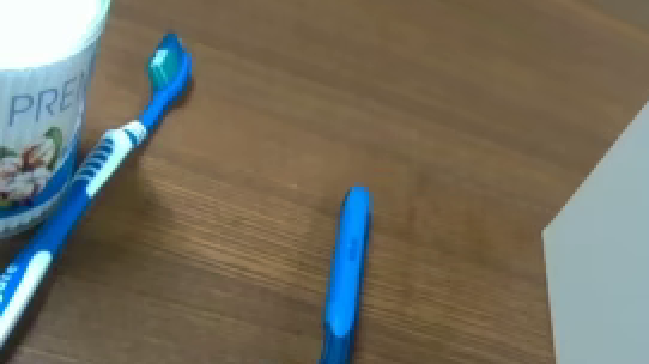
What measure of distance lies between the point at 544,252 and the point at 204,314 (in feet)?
0.58

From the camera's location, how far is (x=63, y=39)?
23.7cm

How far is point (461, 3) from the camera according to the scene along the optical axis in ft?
1.74

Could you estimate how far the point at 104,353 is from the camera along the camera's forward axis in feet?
0.83

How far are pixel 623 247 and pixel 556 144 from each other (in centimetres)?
15.5

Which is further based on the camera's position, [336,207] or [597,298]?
[336,207]

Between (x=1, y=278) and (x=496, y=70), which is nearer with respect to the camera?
(x=1, y=278)

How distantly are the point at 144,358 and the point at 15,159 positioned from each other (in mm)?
74

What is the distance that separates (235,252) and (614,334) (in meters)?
0.15

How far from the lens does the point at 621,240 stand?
12.01 inches

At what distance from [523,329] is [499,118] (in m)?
0.15

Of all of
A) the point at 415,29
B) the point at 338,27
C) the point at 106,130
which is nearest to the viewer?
the point at 106,130

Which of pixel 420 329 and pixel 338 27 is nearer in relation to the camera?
pixel 420 329

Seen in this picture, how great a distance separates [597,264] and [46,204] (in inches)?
8.46

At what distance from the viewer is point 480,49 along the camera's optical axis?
494 millimetres

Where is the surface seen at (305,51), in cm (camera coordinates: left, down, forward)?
(0.9, -6.8, 42.0)

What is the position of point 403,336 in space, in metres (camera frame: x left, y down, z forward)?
(-0.031, 0.061, 0.302)

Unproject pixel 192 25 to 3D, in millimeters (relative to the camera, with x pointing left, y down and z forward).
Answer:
(65, -77, 402)

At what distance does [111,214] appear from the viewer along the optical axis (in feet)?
0.97

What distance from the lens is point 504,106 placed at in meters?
0.46

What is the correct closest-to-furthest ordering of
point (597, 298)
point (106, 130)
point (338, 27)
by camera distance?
point (597, 298) < point (106, 130) < point (338, 27)

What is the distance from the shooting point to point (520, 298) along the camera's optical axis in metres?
0.34

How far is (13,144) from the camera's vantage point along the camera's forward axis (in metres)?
0.24
